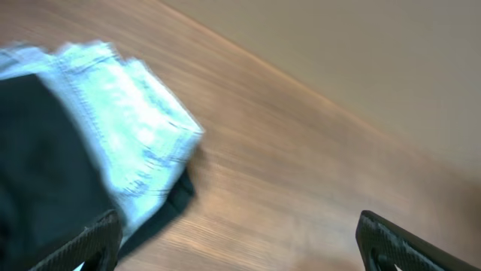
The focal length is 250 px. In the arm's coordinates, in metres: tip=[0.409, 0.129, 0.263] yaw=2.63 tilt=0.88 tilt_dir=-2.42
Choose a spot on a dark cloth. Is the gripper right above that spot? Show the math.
Dark cloth: pixel (54, 196)
Where the gripper would land: (165, 224)
Offset right in the picture ≈ -0.120 m
Offset up in the picture ≈ 0.024 m
Picture right, in the arm's axes = (cos(yaw), sin(yaw)) = (cos(2.63), sin(2.63)) = (-0.872, 0.490)
Picture up, in the arm's axes = (-sin(yaw), cos(yaw)) = (-0.490, -0.872)
Move = offset right × picture right + offset up × picture up = -0.120 × (-0.872, 0.490) + 0.024 × (-0.490, -0.872) = (0.093, -0.080) m
New position = tip + move = (0.409, 0.129) + (0.093, -0.080) = (0.502, 0.049) m
Length of the move = √(0.093² + (-0.080)²) = 0.123 m
Lined up (within 0.02 m)? 0.123 ≥ 0.02, so no
